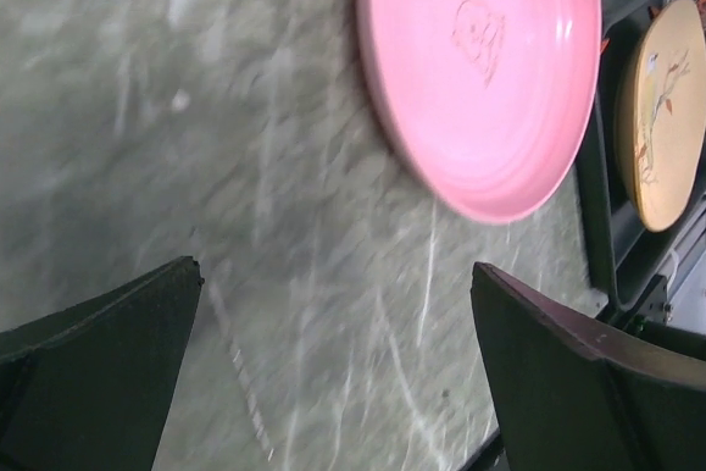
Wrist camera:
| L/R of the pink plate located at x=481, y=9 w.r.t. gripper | right |
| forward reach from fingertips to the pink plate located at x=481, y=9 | 7 in |
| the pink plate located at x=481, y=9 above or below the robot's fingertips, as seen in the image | above |
